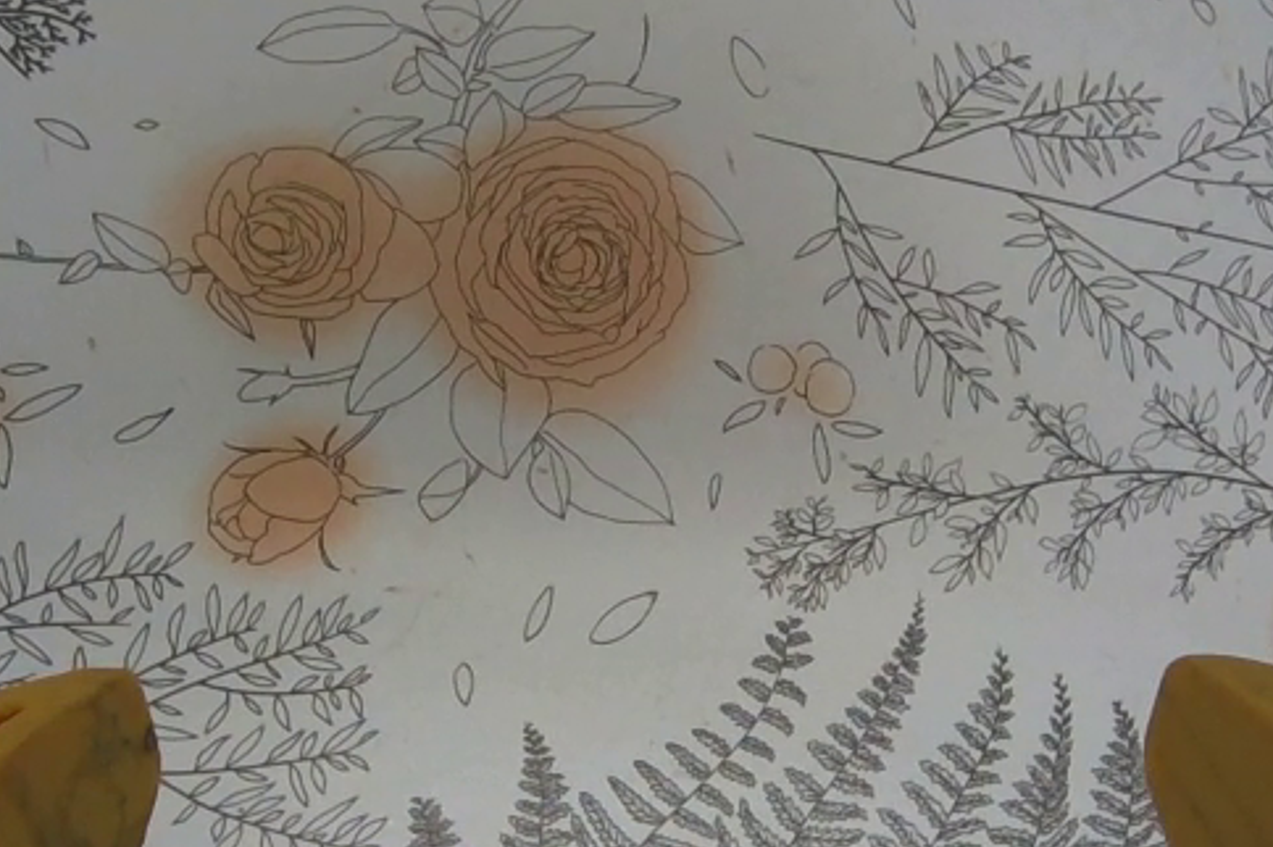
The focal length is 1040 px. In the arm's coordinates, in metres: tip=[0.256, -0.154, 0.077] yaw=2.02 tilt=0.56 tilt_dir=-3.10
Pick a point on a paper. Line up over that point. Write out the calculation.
Paper: at (643, 264)
Where the gripper would land: (542, 586)
Error right in the image: about 0.017 m
Error up in the image: about 0.051 m
Image right, in the arm's axes = (cos(yaw), sin(yaw)) = (cos(2.02), sin(2.02)) = (-0.434, 0.901)
Image up, in the arm's axes = (-sin(yaw), cos(yaw)) = (-0.901, -0.434)
Move = error right * image right + error up * image up = 0.017 * (-0.434, 0.901) + 0.051 * (-0.901, -0.434) = (-0.053, -0.007) m
Goal = tip + move = (0.256, -0.154) + (-0.053, -0.007) = (0.203, -0.161) m
Length of the move = sqrt((-0.053)^2 + (-0.007)^2) = 0.053 m
Already lined up (within 0.02 m)? 0.053 >= 0.02, so no
